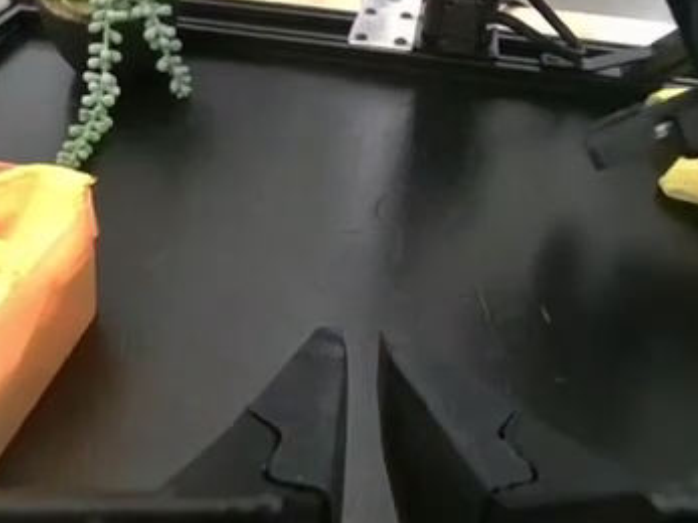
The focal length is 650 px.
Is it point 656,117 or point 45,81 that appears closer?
point 656,117

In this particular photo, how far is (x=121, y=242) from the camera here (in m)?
0.35

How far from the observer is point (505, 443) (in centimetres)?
6.8

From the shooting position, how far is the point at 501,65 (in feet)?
1.65

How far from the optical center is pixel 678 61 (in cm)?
48.1

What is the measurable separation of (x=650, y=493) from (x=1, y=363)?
0.808 ft

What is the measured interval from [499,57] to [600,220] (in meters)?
0.18

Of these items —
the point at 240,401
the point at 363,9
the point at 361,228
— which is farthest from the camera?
the point at 363,9

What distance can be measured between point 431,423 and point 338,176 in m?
0.34

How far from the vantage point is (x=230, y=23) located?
0.54 m

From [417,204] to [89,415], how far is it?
218 millimetres

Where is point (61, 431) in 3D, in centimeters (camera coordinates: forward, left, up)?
(26.4, 12.0, -7.1)

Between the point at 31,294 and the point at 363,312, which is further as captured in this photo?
the point at 363,312

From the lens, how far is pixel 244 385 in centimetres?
28.9

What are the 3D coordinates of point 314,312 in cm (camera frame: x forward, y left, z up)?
(32.4, 1.8, -2.5)

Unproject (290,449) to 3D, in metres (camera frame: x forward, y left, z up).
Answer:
(0.066, 0.006, -0.019)

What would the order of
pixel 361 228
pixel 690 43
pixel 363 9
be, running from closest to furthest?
pixel 690 43, pixel 361 228, pixel 363 9

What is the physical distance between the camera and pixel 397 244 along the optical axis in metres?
0.37

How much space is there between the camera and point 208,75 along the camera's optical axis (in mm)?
490

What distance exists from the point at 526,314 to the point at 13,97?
0.38 meters

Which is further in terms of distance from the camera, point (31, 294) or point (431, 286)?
point (431, 286)

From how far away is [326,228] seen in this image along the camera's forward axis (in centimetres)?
37.2

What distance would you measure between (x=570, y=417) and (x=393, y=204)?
0.16 meters
